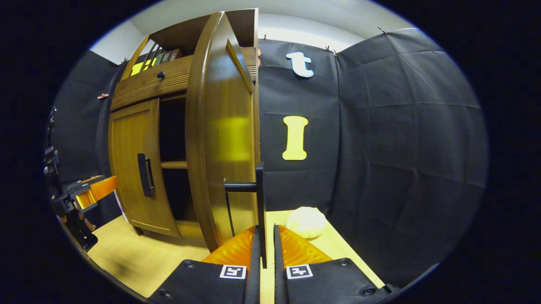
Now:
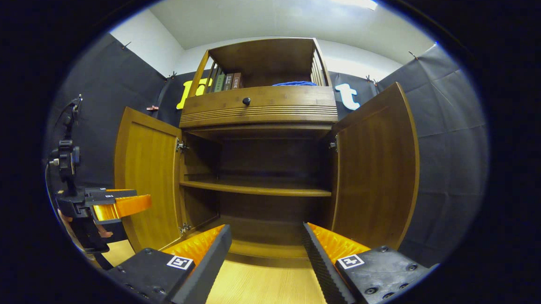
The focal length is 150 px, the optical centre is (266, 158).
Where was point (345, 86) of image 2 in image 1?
[298, 54]
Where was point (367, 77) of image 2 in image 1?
[326, 48]
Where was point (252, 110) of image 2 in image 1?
[166, 82]
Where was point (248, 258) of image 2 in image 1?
[192, 239]
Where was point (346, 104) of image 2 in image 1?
[297, 71]
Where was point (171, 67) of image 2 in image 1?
[124, 53]
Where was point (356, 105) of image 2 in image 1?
[310, 72]
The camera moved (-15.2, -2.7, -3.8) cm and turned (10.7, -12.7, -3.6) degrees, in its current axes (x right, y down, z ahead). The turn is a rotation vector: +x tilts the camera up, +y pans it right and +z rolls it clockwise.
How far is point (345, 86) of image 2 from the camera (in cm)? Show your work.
In image 1: (298, 54)
Lens distortion: too large to triangulate
Estimated depth ≈ 97.4 cm
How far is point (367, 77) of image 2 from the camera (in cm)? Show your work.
In image 1: (326, 48)
Lens distortion: too large to triangulate
Estimated depth ≈ 99.1 cm
